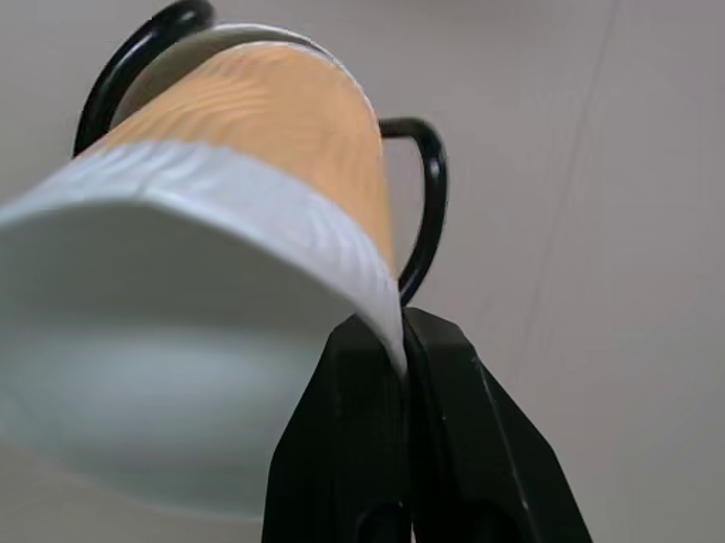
Query: Estimate how far from the lens the point at (605,44) is. (Unit: centimetres) No need to be exact.
Result: 33
Query: For the point at (572,216) and the point at (447,418), which is farther from the camera?
Result: point at (572,216)
Query: Nearer to camera: the point at (447,404), or the point at (563,149)?
Result: point at (447,404)
Query: Quick one: depth of the point at (395,414)? (Unit: centimetres) No need to be exact.
Result: 7
Query: So how far away from us is the point at (423,400) in this picture? (Unit: centimetres) No need to be exact.
Result: 7
Query: How far apart, point to point, are the point at (605,44) and the point at (447,404)? (Unit: centimetres) No need to be exact.
Result: 33
Query: how far apart the point at (572,216) and the point at (395,414)
(Unit: centimetres) No need to be exact.
Result: 32
